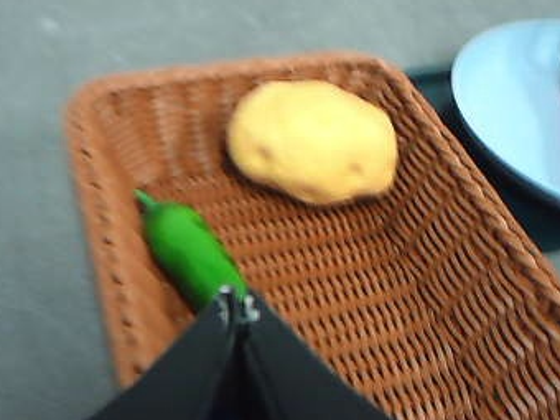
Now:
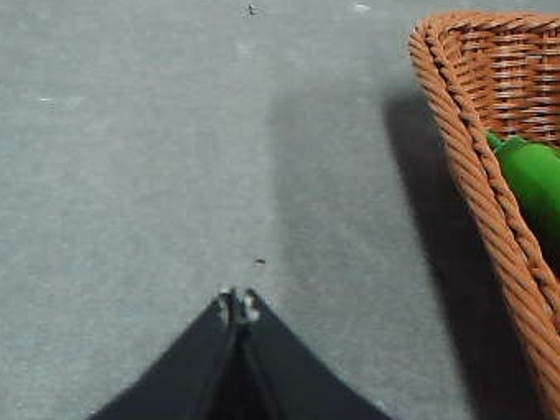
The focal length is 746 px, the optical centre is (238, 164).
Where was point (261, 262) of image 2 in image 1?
out of view
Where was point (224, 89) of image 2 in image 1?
out of view
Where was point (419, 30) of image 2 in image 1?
[72, 106]
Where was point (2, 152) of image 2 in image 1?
out of view
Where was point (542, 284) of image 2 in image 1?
hidden
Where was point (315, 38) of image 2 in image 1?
[3, 73]
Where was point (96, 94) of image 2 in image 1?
out of view
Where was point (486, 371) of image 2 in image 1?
hidden
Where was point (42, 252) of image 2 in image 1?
out of view
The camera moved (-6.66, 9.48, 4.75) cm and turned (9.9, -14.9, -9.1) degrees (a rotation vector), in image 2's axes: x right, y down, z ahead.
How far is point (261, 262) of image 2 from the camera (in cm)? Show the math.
Match in image 1: out of view, so can't triangulate
Depth: about 30.6 cm
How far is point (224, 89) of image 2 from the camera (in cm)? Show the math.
Match in image 1: out of view, so can't triangulate
Depth: about 41.6 cm
